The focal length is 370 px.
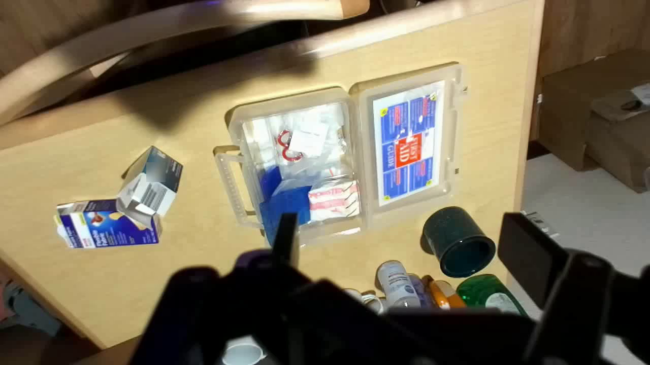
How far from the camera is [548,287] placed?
126 mm

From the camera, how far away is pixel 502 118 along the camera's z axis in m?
0.635

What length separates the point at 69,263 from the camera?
619 mm

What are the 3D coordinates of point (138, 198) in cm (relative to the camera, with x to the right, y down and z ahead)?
(-23.2, 1.9, 45.5)

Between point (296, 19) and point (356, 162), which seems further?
point (356, 162)

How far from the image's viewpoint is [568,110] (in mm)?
1467

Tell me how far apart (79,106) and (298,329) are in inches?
20.28

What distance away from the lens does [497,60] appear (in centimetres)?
56.6

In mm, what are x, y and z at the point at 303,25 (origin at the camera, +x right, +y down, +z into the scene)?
(-32, -206, 483)

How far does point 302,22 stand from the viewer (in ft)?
1.577

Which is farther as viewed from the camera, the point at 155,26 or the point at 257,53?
the point at 257,53

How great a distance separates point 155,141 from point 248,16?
0.756ft

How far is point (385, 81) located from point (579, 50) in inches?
55.04

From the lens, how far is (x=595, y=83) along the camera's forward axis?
4.700 feet

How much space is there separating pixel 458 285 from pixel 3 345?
93.5 centimetres

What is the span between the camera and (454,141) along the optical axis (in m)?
0.640

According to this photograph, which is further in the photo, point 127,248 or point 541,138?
point 541,138

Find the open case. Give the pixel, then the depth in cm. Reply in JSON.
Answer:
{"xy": [365, 161], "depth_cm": 59.0}
